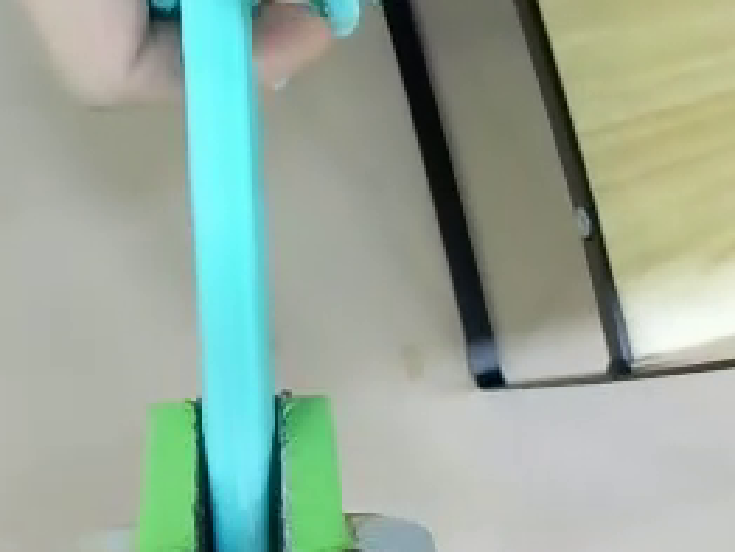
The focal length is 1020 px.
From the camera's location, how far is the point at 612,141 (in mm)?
241

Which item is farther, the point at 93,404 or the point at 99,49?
the point at 93,404

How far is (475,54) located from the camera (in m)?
0.410

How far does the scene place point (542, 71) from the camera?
24.6 cm

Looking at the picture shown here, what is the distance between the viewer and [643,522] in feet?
1.300

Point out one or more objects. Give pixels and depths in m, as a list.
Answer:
- teal duster (225,236): 0.140 m

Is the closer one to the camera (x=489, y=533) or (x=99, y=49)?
(x=99, y=49)

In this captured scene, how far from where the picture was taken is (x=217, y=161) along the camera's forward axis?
5.50 inches

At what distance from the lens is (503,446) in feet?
1.289

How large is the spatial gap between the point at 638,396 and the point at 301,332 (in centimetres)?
13.8

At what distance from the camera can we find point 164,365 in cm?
38.2

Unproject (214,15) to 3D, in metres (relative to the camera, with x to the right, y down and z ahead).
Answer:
(-0.021, -0.037, 0.140)

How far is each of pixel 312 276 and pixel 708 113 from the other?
18.6 centimetres

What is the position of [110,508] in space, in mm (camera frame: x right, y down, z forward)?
(-95, 90, 374)

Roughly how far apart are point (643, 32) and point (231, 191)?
146 millimetres

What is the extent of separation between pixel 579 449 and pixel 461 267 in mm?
86

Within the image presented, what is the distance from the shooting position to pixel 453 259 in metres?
0.398
